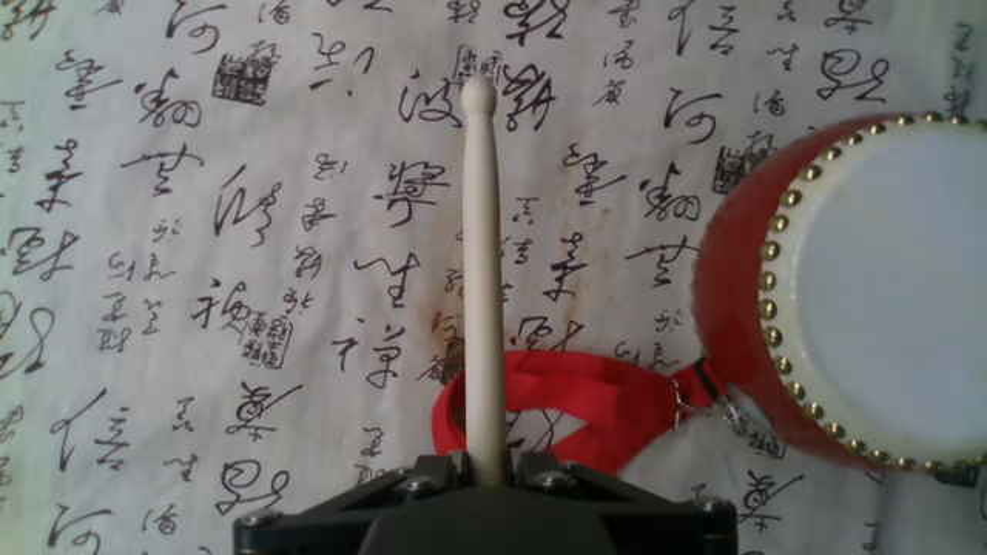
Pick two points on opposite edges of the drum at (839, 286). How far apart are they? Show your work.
Real size ≈ 16.3 cm
Opposite edges: (839, 124), (839, 463)
Size in pixels = 463 − 124 = 339 px
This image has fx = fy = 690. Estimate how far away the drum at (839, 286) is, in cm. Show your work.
Distance from the camera = focal length × real size ÷ size in pixels = 690 × 16.3 ÷ 339 = 33.2 cm
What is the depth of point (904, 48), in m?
0.428
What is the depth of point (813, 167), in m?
0.319
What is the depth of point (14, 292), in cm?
40.8
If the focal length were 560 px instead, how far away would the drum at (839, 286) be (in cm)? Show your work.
Distance from the camera = focal length × real size ÷ size in pixels = 560 × 16.3 ÷ 339 = 26.9 cm
